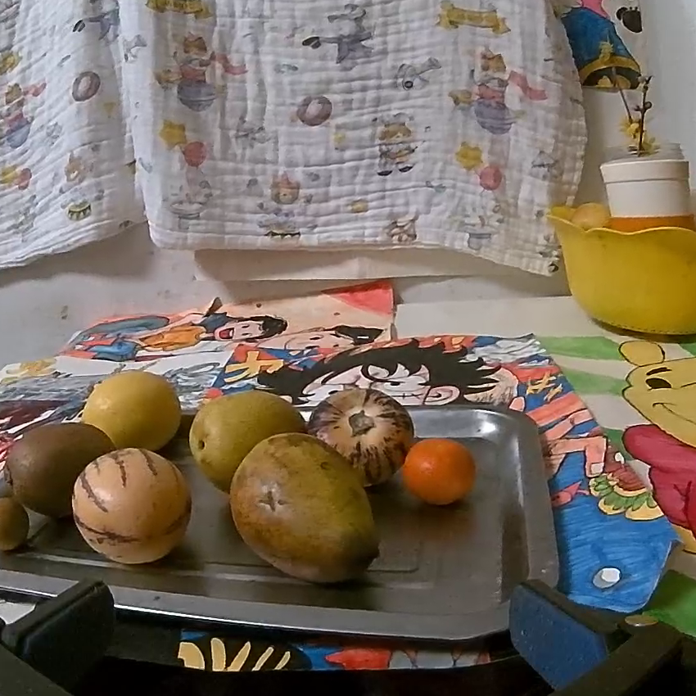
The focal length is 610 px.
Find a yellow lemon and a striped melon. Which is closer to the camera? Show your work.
Yellow lemon: pixel (130, 410), depth ~ 35.7 cm
Striped melon: pixel (130, 504), depth ~ 24.2 cm
Depths: 24.2 < 35.7
Closer to the camera: striped melon
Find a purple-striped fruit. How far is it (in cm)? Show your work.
Location: (361, 436)
Edges: (331, 395), (402, 464)
Size in the image = sqrt((402 - 331)**2 + (464 - 395)**2) = 99 px
Actual size ~ 4.9 cm
Depth = focal length * actual size / size in the image = 610 * 4.9 / 99 = 30.2 cm
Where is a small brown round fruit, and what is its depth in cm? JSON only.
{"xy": [3, 522], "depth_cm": 28.0}
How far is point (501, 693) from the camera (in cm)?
18.2
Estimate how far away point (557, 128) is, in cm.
51.8
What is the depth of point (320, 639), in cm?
20.9
